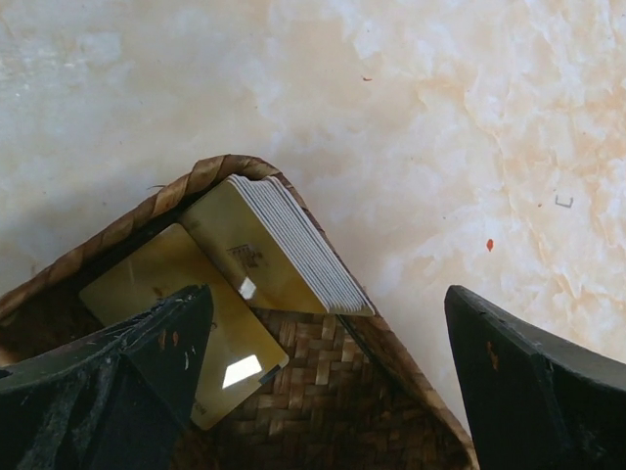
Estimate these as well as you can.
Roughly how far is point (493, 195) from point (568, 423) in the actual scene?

About 20.5 cm.

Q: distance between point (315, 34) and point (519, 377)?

About 19.4 cm.

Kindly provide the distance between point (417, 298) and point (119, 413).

About 18.4 cm.

